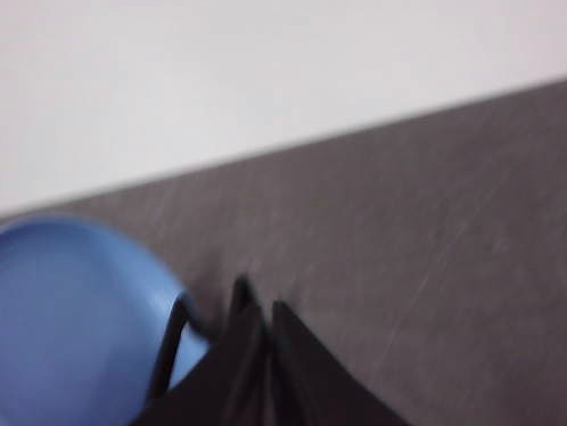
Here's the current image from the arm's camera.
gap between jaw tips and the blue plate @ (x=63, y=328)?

approx. 11.3 in

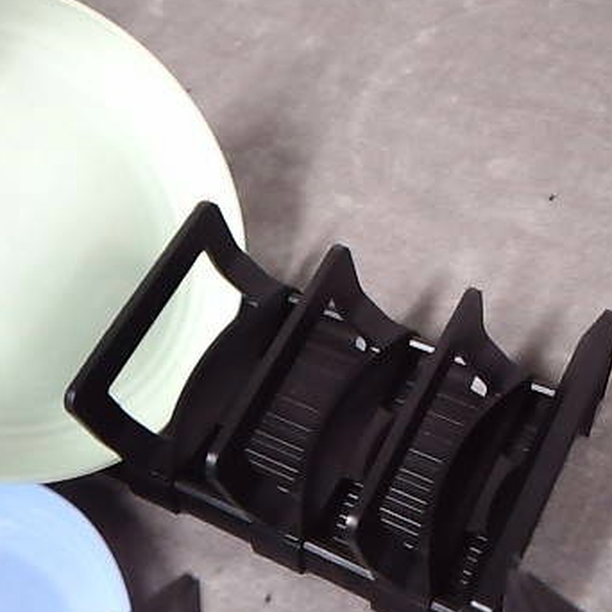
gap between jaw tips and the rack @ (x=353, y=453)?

approx. 8.6 in

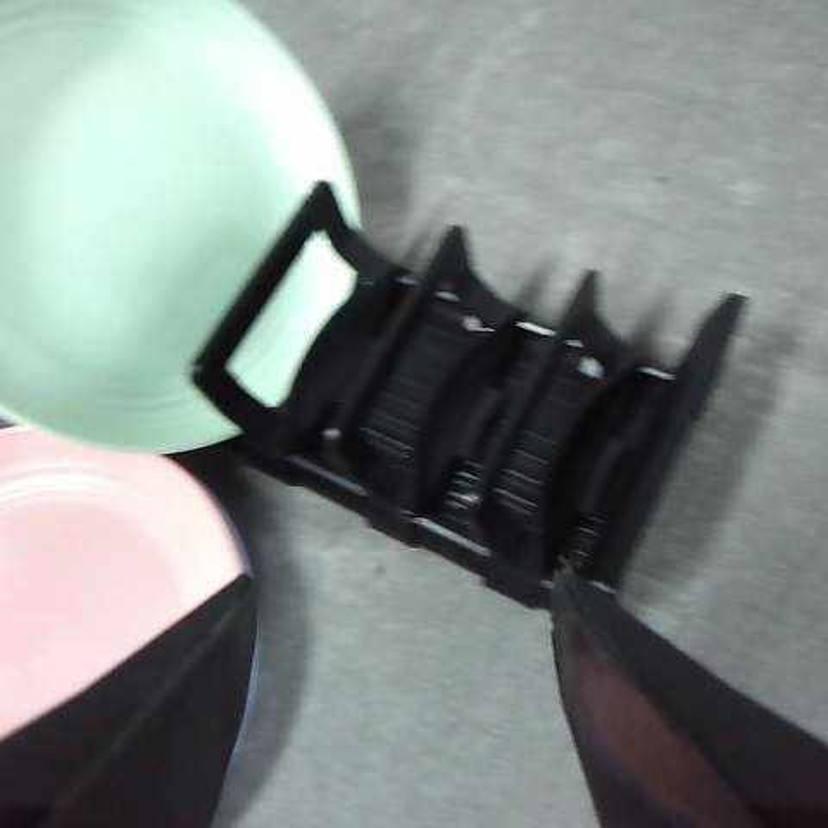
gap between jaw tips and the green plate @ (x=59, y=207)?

approx. 10.4 in

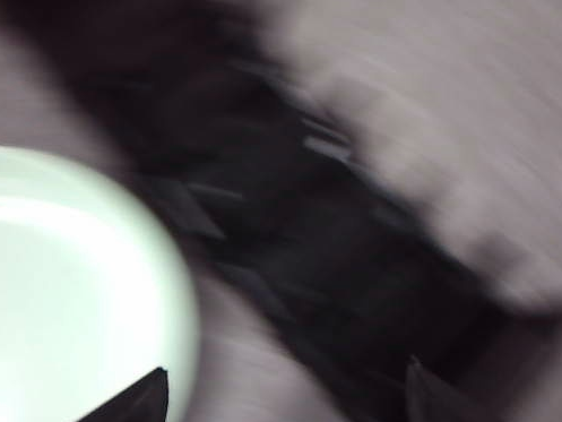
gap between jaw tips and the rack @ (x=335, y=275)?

approx. 6.8 in

